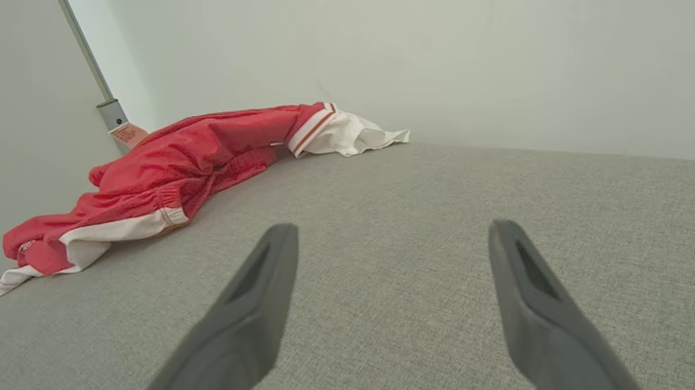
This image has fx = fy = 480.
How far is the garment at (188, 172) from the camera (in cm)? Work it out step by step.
True span ≈ 36.3 cm
Opposite edges: (3, 246), (340, 112)
Apparent span = √((340 - 3)² + (246 - 112)²) = 363 px
Distance from the camera = focal length · true span / apparent span = 480 · 36.3 / 363 = 48.0 cm
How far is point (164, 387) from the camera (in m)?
0.07
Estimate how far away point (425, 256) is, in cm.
30.5
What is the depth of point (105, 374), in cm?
28.8
